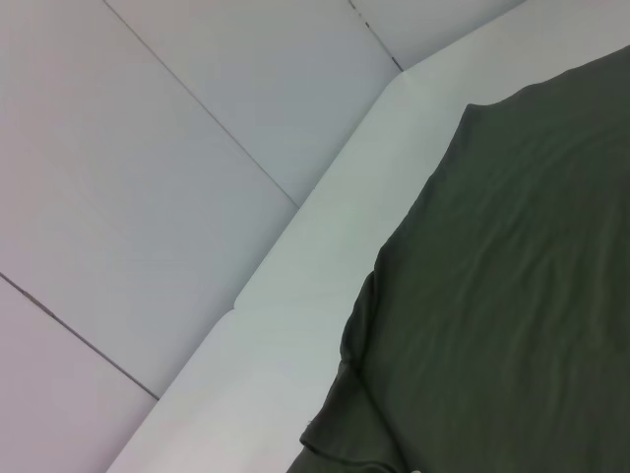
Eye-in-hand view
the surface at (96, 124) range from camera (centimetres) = 83.6
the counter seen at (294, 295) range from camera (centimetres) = 75.0
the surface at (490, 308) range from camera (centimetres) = 45.3
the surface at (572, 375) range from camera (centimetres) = 35.6
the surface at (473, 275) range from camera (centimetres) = 50.1
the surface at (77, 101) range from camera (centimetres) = 82.3
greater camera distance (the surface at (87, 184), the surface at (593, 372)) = surface at (87, 184)
